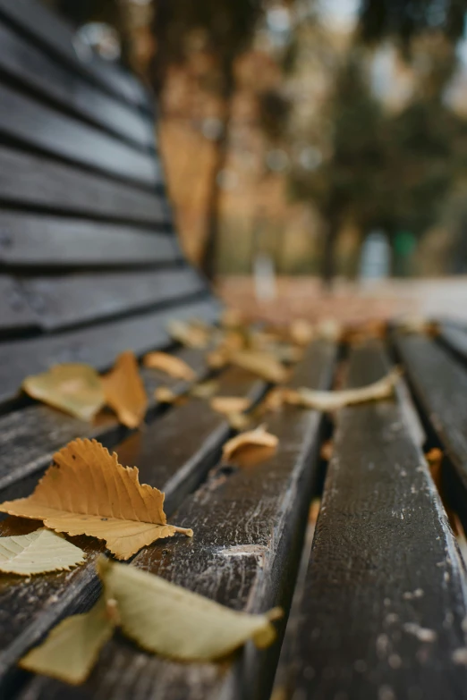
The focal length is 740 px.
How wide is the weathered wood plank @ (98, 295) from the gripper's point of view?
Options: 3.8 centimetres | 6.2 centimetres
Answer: 6.2 centimetres
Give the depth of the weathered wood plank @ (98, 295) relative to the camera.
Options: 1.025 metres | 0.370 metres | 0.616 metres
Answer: 1.025 metres
